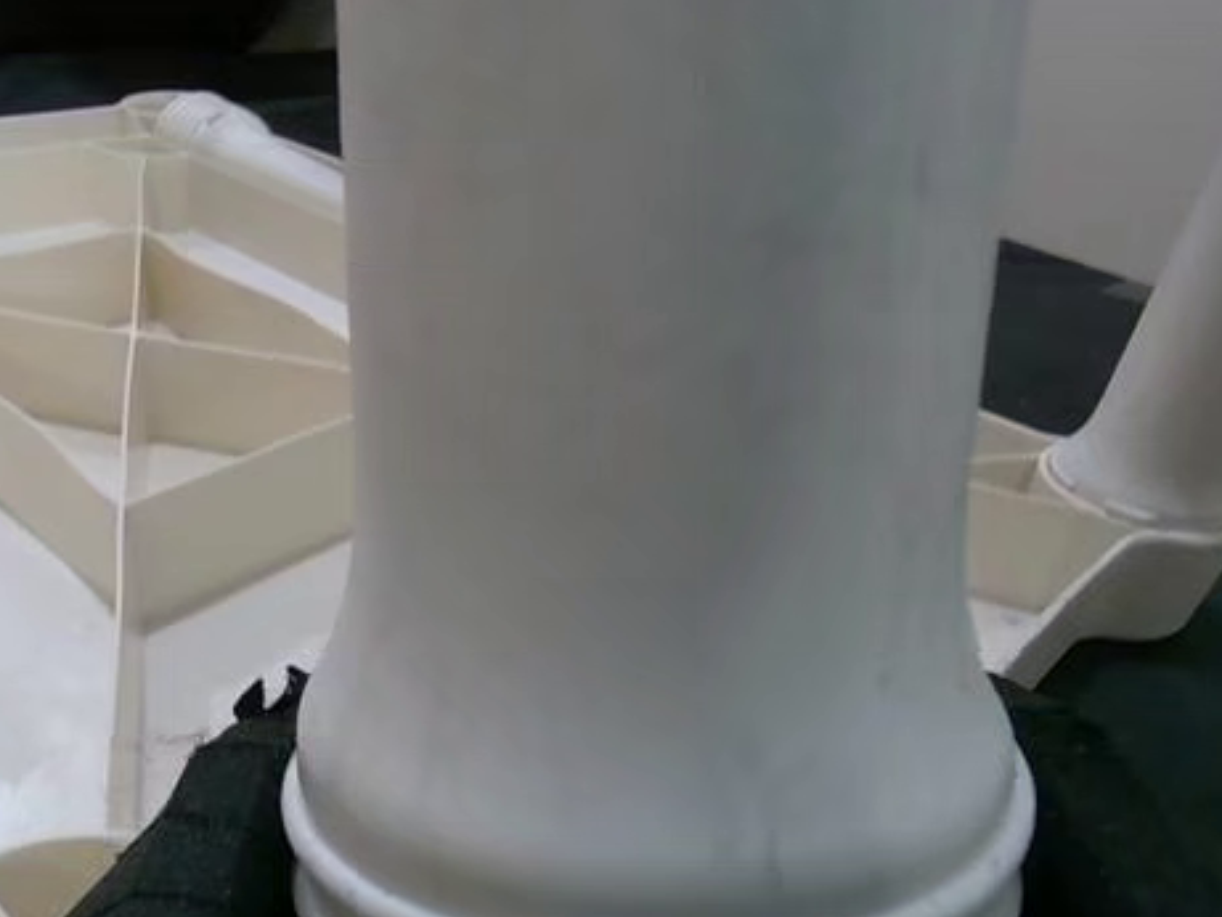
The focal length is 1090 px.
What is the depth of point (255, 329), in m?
0.357
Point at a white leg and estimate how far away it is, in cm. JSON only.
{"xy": [661, 807], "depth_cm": 5.7}
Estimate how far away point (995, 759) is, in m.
0.063
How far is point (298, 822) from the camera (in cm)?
6.7
